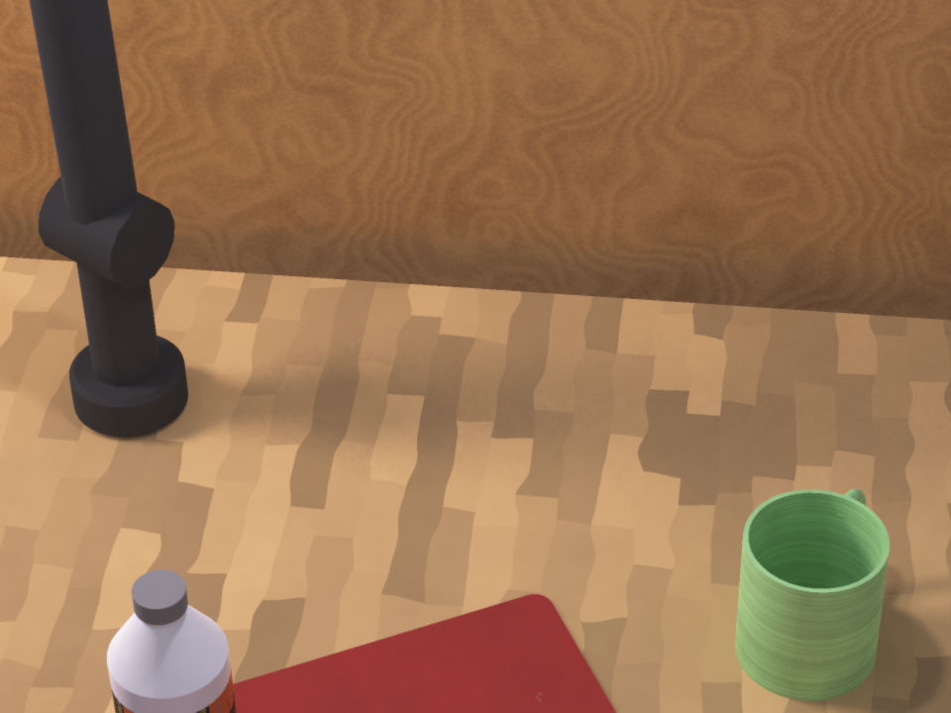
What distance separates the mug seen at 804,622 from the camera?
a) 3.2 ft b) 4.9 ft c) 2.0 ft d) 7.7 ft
b
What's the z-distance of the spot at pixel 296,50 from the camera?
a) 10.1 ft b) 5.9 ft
b
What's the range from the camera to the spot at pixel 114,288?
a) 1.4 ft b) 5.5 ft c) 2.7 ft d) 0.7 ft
b
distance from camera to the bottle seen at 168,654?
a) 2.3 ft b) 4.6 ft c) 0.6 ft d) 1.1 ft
b
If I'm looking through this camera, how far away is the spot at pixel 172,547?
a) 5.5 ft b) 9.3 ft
a
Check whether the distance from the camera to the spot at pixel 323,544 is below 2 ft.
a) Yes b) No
b
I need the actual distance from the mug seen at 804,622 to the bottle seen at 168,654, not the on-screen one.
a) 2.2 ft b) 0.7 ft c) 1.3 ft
c
